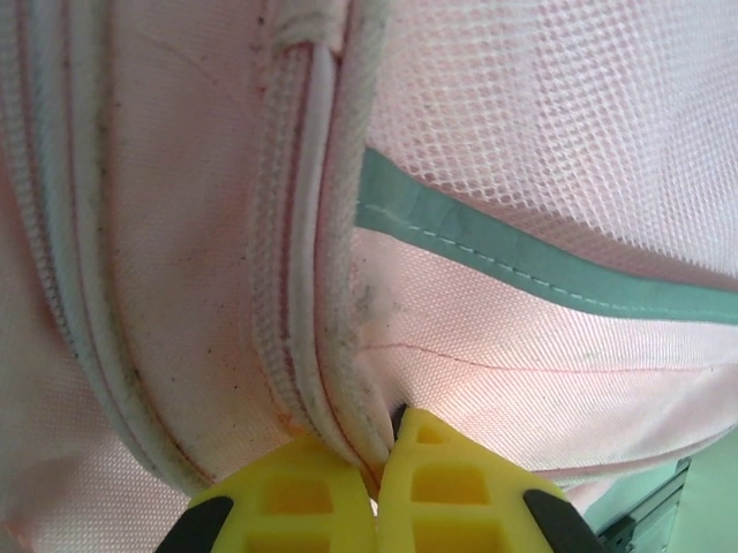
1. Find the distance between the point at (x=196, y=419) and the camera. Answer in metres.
0.085 m
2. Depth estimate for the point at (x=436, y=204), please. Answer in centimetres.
8.5 cm
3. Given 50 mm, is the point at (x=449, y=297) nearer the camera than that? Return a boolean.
False
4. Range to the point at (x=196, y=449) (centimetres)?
8.7 cm
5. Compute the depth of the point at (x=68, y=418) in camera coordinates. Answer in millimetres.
79 mm
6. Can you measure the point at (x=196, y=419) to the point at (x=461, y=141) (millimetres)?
71 mm
